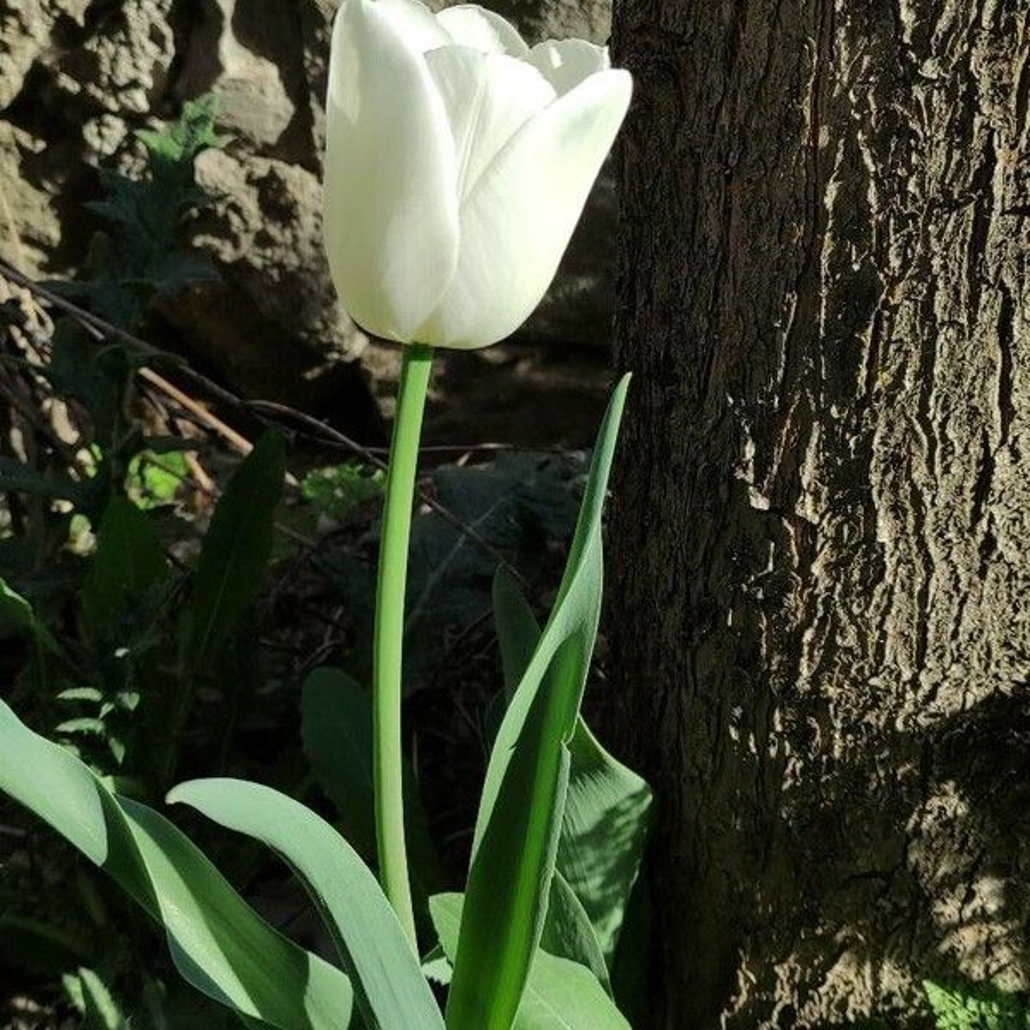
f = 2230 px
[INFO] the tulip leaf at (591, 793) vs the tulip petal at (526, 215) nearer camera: the tulip petal
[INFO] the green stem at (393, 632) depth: 57.2cm
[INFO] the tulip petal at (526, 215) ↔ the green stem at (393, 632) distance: 11.3cm
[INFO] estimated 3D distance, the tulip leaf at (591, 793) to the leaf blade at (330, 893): 13.3cm
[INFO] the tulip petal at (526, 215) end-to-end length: 7.7cm
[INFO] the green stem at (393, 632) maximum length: 15.3cm
